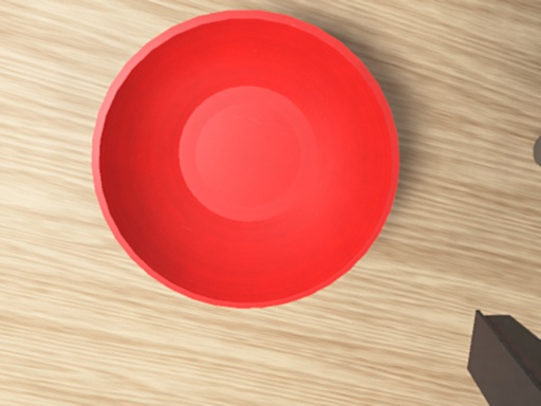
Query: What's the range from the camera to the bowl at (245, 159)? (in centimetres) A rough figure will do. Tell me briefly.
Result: Roughly 21 cm from the viewpoint.
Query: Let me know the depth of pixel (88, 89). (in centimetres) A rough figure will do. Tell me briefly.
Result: 20 cm from the camera.
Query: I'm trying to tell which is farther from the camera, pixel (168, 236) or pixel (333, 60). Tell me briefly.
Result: Pixel (168, 236).
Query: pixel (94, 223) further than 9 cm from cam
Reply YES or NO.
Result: YES
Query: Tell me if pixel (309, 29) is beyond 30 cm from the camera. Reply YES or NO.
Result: NO
